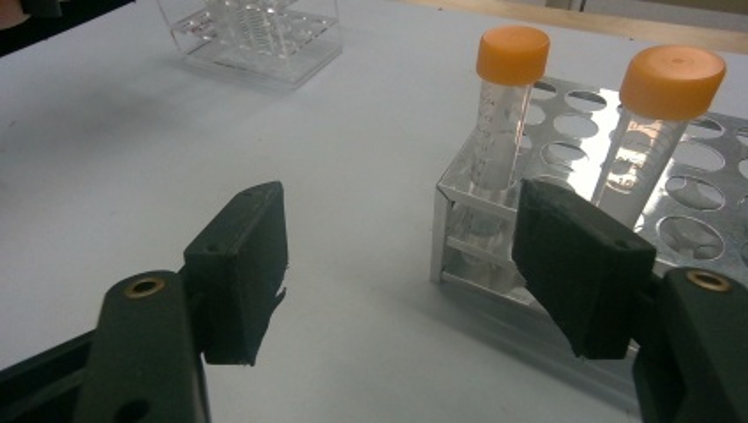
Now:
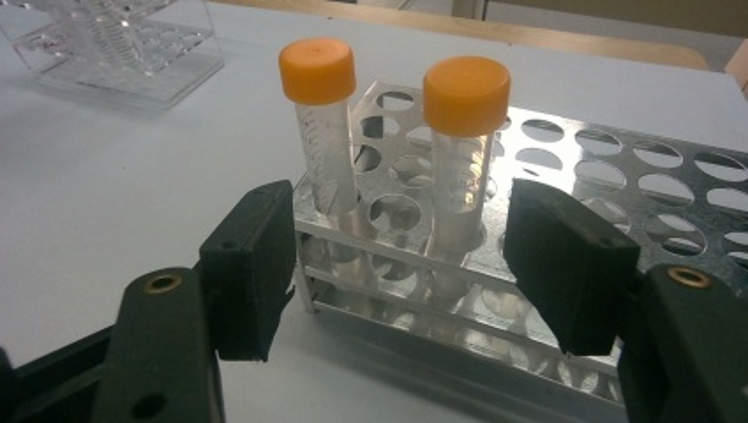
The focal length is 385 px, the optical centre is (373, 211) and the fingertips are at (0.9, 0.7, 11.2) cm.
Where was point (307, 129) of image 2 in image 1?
[487, 107]
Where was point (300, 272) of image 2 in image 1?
[441, 242]
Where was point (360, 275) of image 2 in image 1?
[501, 250]
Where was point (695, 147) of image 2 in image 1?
out of view
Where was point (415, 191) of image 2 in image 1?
[567, 174]
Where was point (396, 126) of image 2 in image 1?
[541, 114]
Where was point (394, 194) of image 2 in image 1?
[549, 176]
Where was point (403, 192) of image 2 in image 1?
[557, 175]
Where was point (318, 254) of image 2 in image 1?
[461, 227]
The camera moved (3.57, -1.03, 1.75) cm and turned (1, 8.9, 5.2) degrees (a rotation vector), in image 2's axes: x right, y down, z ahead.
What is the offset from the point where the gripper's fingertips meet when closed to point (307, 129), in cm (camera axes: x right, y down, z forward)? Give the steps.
In image 1: (487, 107)
Lens distortion: small
Without the rotation = (487, 107) rotated by (-1, -8.9, -5.2) degrees = (415, 110)
Disparity in x = 415 - 307 = 108 px
Pixels from centre = 415 - 373 = 42 px
Depth = (focal length * move right - pixels from centre * move ahead) / disparity = (385 * 3.57 - 42 * 1.75) / 108 = (1374.45 - 73.5) / 108 = 1300.95 / 108 = 12.0 cm
Right of the camera = (x - centre x) * depth / focal length = (307 - 373) * 12.0 / 385 = -2.1 cm
Down from the camera = (y - centre y) * depth / focal length = (129 - 211) * 12.0 / 385 = -2.6 cm
Offset = (right, down, depth) - fingertips = (-2.1, -2.6, 12.0) - (0.9, 0.7, 11.2) = (-3.0, -3.3, 0.8) cm
Between the fingers? no
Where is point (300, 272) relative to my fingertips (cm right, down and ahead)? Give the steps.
In image 1: (441, 242)
Lens distortion: small
Without the rotation = (441, 242) rotated by (-1, -8.9, -5.2) degrees = (383, 245)
Disparity in x = 383 - 300 = 83 px
Pixels from centre = 383 - 373 = 10 px
Depth = (focal length * move right - pixels from centre * move ahead) / disparity = (385 * 3.57 - 10 * 1.75) / 83 = (1374.45 - 17.5) / 83 = 1356.95 / 83 = 16.3 cm
Right of the camera = (x - centre x) * depth / focal length = (300 - 373) * 16.3 / 385 = -3.1 cm
Down from the camera = (y - centre y) * depth / focal length = (272 - 211) * 16.3 / 385 = 2.6 cm
Offset = (right, down, depth) - fingertips = (-3.1, 2.6, 16.3) - (0.9, 0.7, 11.2) = (-4.0, 1.9, 5.1) cm
Between the fingers? no
